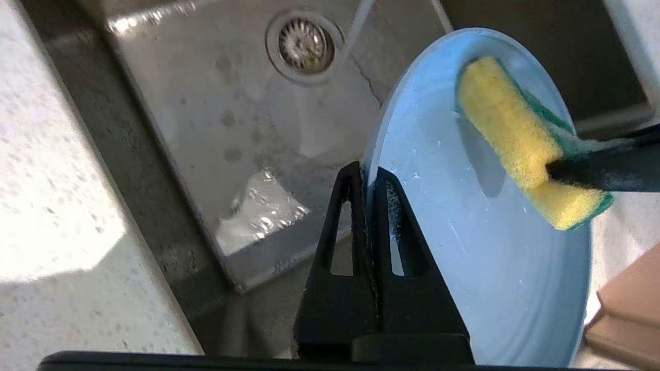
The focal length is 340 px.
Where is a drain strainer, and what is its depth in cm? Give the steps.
Pixel: (303, 36)
Opposite edges: (267, 29), (332, 60)
Apparent size = sqrt((332 - 267)**2 + (60 - 29)**2) = 72 px
True size ~ 9.8 cm
Distance from the camera = focal length * true size / apparent size = 340 * 9.8 / 72 = 46.3 cm
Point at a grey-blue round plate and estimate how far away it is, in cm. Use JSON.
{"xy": [514, 264], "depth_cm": 20.3}
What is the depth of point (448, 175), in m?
0.179
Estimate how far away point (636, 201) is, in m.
0.351
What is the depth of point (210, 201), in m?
0.408
